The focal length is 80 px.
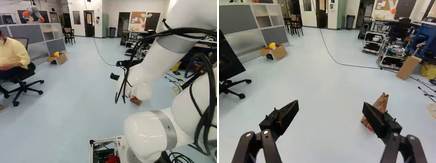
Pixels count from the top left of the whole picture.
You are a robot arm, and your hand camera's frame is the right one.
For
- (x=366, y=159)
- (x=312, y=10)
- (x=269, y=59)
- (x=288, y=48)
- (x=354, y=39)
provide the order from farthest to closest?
(x=312, y=10) > (x=354, y=39) > (x=288, y=48) > (x=269, y=59) > (x=366, y=159)

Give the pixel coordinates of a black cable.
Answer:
(348, 65)

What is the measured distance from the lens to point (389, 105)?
1.16 m

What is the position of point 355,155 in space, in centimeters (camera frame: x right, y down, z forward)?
(26.8, 70.0, 73.3)

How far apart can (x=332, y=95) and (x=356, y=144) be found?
0.71 meters

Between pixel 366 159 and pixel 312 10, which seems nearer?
pixel 366 159

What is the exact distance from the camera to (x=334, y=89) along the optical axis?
1420 mm

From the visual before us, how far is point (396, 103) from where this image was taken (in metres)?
1.18

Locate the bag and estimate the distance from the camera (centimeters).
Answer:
(382,103), 84.2 centimeters

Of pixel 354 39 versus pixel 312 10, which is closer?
pixel 354 39

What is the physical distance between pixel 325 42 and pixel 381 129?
3.83 meters

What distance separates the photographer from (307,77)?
1.67m

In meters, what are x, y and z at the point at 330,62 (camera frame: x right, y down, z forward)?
(0.083, -0.502, 2.187)

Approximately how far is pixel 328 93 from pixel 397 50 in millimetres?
1932

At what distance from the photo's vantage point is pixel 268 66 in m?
1.96

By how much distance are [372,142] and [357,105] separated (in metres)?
0.45

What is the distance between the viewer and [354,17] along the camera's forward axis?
5.83 m

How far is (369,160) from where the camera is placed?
70.3 cm

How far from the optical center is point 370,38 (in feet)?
7.75
